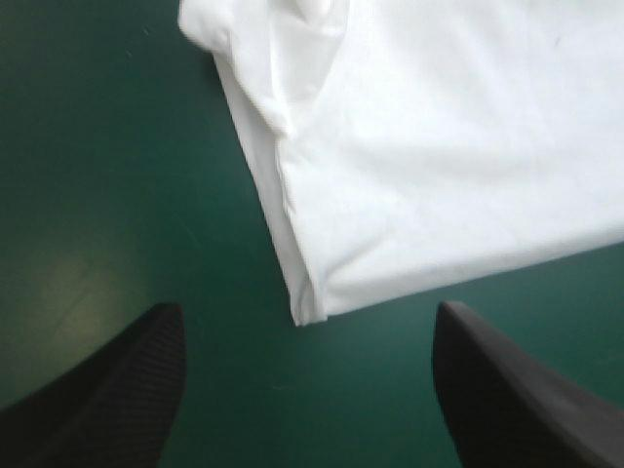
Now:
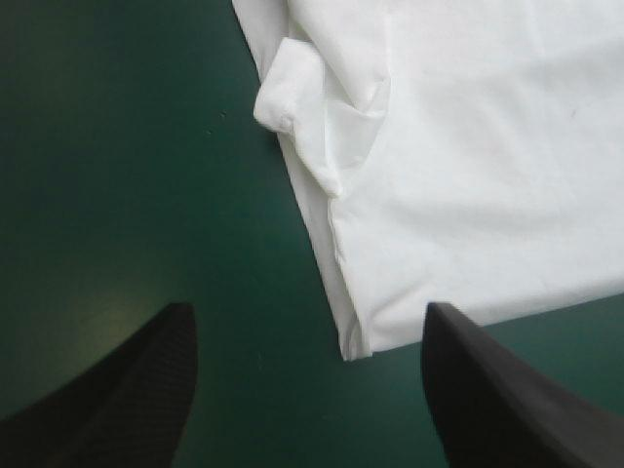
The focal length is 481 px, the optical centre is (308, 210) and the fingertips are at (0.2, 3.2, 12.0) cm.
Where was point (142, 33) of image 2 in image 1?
out of view
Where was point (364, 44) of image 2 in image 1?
out of view
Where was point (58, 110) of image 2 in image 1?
out of view
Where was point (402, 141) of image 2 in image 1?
[363, 69]
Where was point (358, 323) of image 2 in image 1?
[311, 285]
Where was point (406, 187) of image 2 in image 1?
[366, 126]
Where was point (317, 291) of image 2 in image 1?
[264, 246]
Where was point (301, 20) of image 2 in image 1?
out of view
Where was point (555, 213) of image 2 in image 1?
[531, 159]
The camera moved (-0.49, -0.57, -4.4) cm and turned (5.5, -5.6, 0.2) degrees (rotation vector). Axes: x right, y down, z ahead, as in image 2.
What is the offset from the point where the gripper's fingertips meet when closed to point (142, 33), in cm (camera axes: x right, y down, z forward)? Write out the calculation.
In image 1: out of view, so can't triangulate
Depth by eye ≈ 30.1 cm
Right of the camera ≈ -10.2 cm
Down from the camera ≈ -10.9 cm
From the fingertips = (right, down, depth) - fingertips = (-10.2, -10.9, 30.1) - (0.2, 3.2, 12.0) = (-10.4, -14.1, 18.1) cm
Between the fingers? no
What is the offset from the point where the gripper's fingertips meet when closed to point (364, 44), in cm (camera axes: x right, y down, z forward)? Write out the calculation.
In image 1: out of view, so can't triangulate
Depth by eye ≈ 28.2 cm
Right of the camera = (x - centre x) × depth / focal length = (364 - 308) × 28.2 / 481 = 3.3 cm
Down from the camera = (y - centre y) × depth / focal length = (44 - 210) × 28.2 / 481 = -9.7 cm
From the fingertips = (right, down, depth) - fingertips = (3.3, -9.7, 28.2) - (0.2, 3.2, 12.0) = (3.1, -12.9, 16.2) cm
Between the fingers? no
